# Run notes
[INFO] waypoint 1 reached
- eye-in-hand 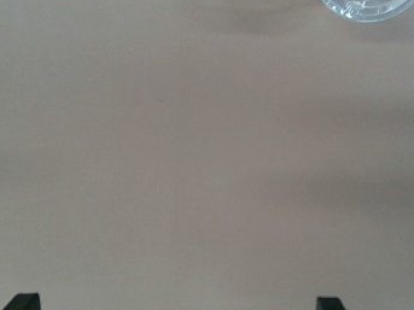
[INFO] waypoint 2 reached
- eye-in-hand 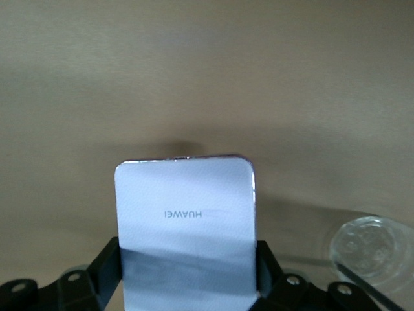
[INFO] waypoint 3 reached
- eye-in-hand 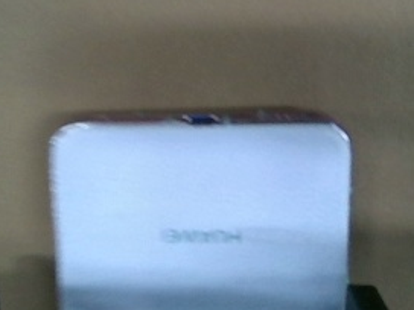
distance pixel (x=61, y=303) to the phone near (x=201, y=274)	4 centimetres
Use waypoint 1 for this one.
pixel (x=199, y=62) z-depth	52 centimetres
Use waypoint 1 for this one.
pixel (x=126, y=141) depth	56 centimetres
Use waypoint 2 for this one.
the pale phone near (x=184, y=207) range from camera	13 centimetres
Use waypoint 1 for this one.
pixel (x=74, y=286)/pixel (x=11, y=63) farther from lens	pixel (x=74, y=286)
